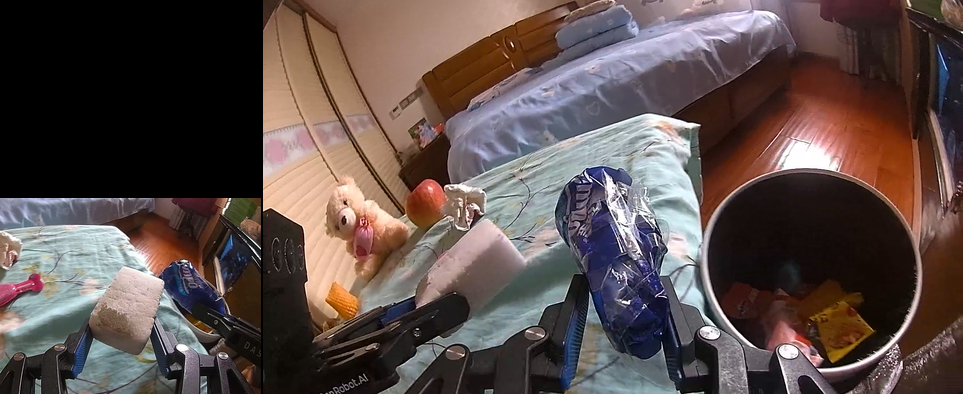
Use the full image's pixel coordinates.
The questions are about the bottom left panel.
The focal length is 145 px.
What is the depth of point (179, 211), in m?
2.018
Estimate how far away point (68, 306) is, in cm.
18.9
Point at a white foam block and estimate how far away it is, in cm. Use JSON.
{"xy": [127, 310], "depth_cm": 10.9}
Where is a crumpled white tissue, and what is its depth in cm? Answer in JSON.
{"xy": [5, 249], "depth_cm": 19.5}
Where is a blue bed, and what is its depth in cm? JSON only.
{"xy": [52, 200], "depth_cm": 48.0}
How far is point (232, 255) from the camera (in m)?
0.715
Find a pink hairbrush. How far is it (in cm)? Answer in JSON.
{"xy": [10, 292], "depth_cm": 16.8}
